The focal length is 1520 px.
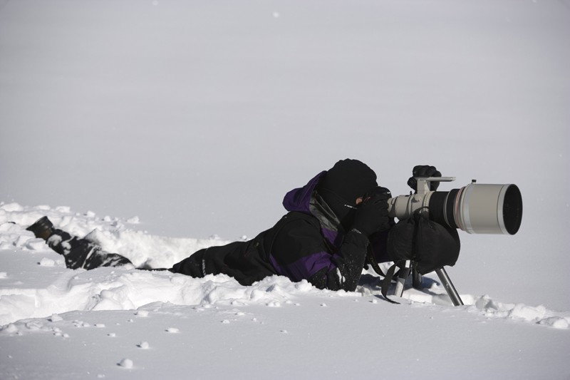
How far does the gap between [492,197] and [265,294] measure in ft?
3.48

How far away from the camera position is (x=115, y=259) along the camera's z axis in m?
9.05

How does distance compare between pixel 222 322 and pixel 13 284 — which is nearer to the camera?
pixel 222 322

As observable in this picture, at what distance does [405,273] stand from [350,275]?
29cm

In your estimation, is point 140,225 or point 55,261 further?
point 140,225

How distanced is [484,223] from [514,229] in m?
0.16

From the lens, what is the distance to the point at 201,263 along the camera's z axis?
26.4ft

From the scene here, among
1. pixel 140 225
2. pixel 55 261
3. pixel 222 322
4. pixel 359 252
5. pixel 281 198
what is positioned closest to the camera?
pixel 222 322

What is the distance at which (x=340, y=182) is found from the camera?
7.29 metres

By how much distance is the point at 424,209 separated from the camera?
6949 millimetres

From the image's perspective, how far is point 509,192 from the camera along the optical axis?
6582 mm

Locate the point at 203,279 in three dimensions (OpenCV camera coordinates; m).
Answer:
(-0.40, 0.44, 7.45)

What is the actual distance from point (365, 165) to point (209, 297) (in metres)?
1.18

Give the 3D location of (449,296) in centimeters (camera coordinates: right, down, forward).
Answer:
(81, 53, 750)

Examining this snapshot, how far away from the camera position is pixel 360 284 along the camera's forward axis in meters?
7.81

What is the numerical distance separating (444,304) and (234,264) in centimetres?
112

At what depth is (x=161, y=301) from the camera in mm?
6922

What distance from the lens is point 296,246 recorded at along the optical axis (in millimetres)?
7172

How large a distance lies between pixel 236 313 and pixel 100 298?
897 millimetres

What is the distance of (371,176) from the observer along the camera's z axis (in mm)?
7379

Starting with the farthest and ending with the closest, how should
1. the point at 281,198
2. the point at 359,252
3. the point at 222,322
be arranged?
the point at 281,198 > the point at 359,252 > the point at 222,322

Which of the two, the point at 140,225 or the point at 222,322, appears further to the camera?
the point at 140,225

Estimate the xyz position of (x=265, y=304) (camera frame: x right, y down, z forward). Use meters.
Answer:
(-0.08, 0.48, 6.34)
